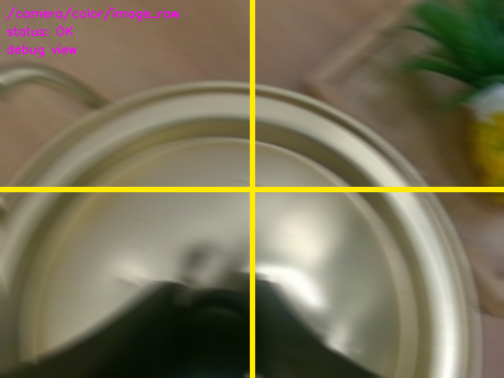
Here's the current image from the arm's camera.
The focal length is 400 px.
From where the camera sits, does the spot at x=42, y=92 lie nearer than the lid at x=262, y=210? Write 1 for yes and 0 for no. 0
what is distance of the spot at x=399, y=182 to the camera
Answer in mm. The camera is 142 mm from the spot at x=399, y=182.
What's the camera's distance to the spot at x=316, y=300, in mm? 138 mm from the camera.
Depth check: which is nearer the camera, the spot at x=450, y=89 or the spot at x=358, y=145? That's the spot at x=358, y=145.
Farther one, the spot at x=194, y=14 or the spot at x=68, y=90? The farther one is the spot at x=194, y=14.
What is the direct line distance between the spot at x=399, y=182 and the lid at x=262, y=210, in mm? ~51 mm
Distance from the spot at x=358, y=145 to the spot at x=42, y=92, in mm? The distance is about 170 mm.
